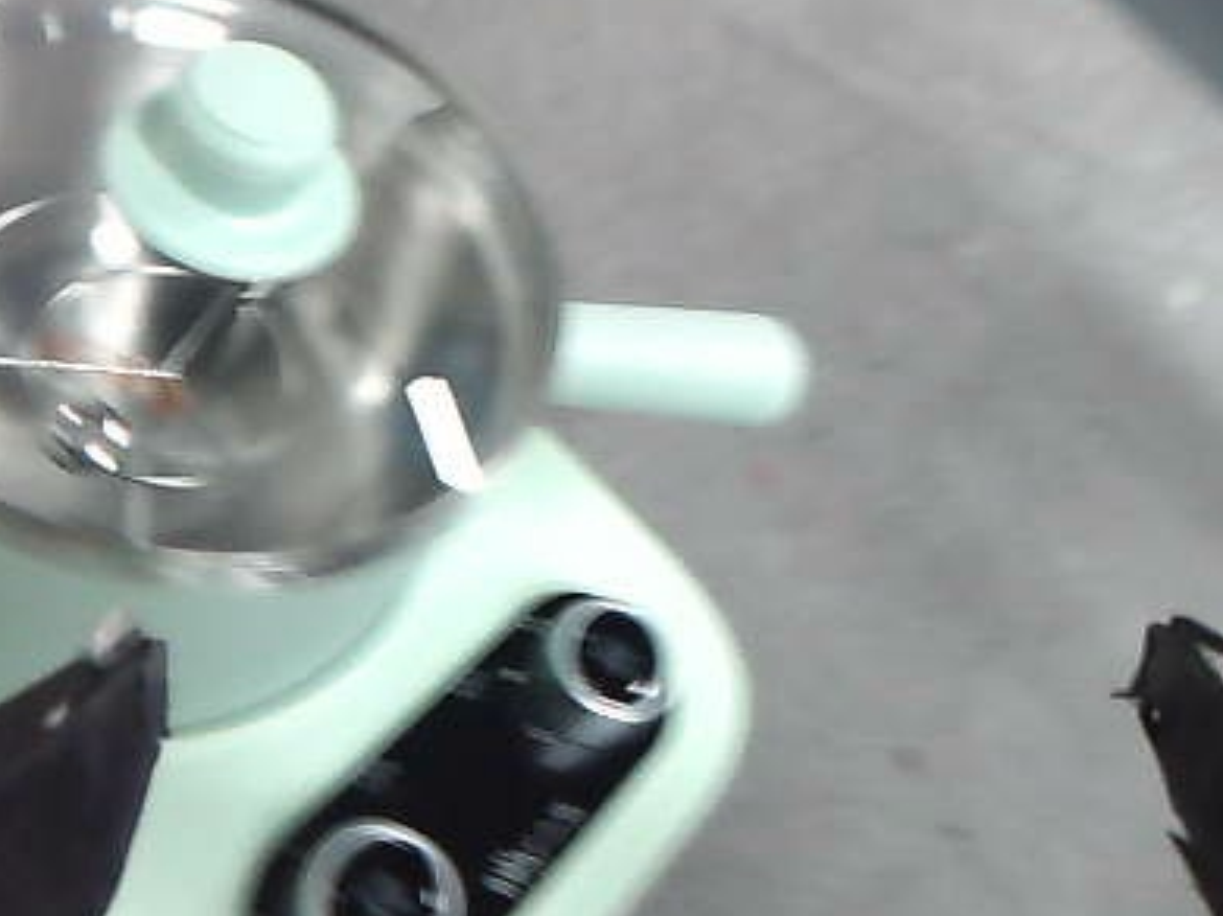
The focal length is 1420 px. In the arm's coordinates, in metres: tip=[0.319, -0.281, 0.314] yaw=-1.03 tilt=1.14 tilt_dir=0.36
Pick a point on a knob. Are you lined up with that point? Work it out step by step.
Knob: at (377, 898)
Where the gripper would land if it went straight down: below the picture
Error right in the picture ≈ 0.015 m
Error up in the picture ≈ 0.056 m
Picture right, in the arm's axes = (cos(yaw), sin(yaw)) = (cos(-1.03), sin(-1.03)) = (0.515, -0.857)
Picture up, in the arm's axes = (-sin(yaw), cos(yaw)) = (0.857, 0.515)
Move = error right · picture right + error up · picture up = 0.015 · (0.515, -0.857) + 0.056 · (0.857, 0.515) = (0.056, 0.016) m
New position = tip + move = (0.319, -0.281) + (0.056, 0.016) = (0.375, -0.265) m
Distance to move = √(0.056² + 0.016²) = 0.058 m
Lined up (within 0.02 m)? 0.058 ≥ 0.02, so no
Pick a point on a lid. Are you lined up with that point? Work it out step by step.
Lid: at (189, 202)
Where the gripper would land if it went straight down: below the picture
Error right in the picture ≈ -0.058 m
Error up in the picture ≈ 0.143 m
Picture right, in the arm's axes = (cos(yaw), sin(yaw)) = (cos(-1.03), sin(-1.03)) = (0.515, -0.857)
Picture up, in the arm's axes = (-sin(yaw), cos(yaw)) = (0.857, 0.515)
Move = error right · picture right + error up · picture up = -0.058 · (0.515, -0.857) + 0.143 · (0.857, 0.515) = (0.093, 0.123) m
New position = tip + move = (0.319, -0.281) + (0.093, 0.123) = (0.412, -0.158) m
Distance to move = √(0.093² + 0.123²) = 0.154 m
Lined up (within 0.02 m)? 0.154 ≥ 0.02, so no
